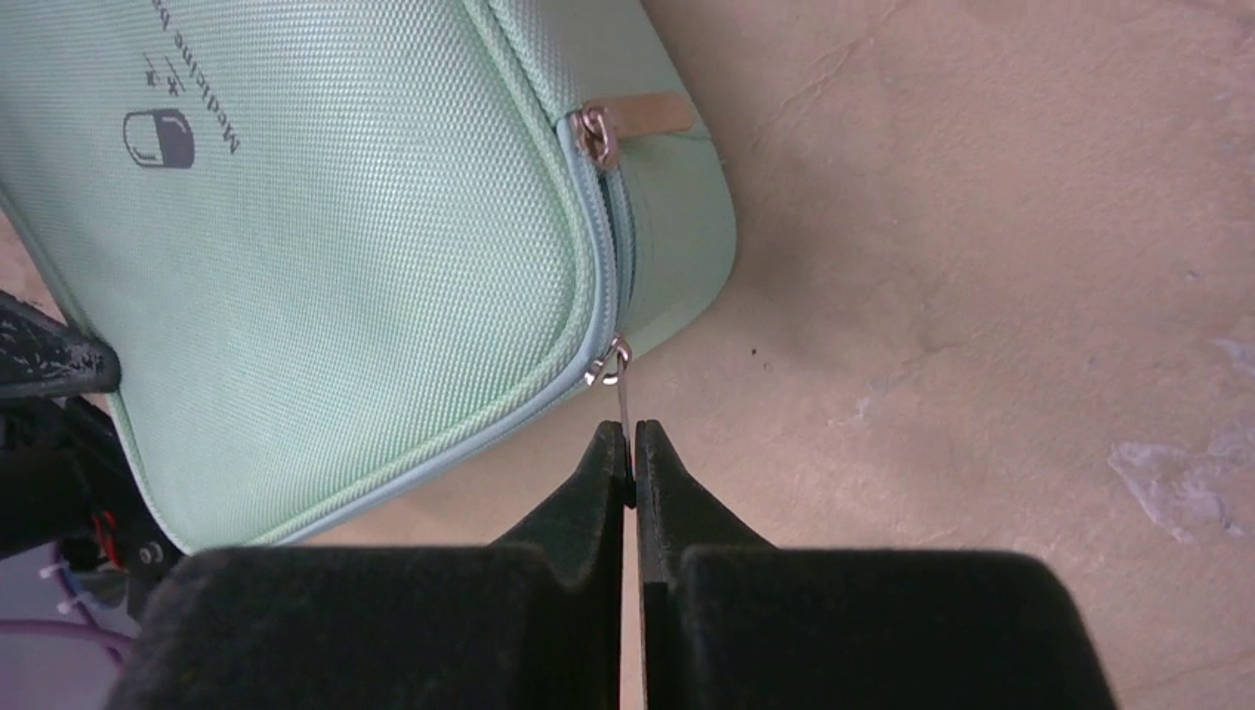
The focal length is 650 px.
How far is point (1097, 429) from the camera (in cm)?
18.3
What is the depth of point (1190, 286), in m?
0.167
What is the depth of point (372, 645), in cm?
3.1
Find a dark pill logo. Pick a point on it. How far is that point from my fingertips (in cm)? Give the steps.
Where the fingertips would meet: pixel (632, 431), depth ≈ 15.0 cm
Dark pill logo: pixel (159, 139), depth ≈ 19.5 cm
Ahead = object depth - fingertip depth = 19.5 - 15.0 = 4.5 cm
Right of the fingertips ≈ -14.6 cm
Down from the fingertips ≈ -8.5 cm
Distance = √(ahead² + right² + down²) = √(4.5² + (-14.6)² + (-8.5)²) = 17.5 cm
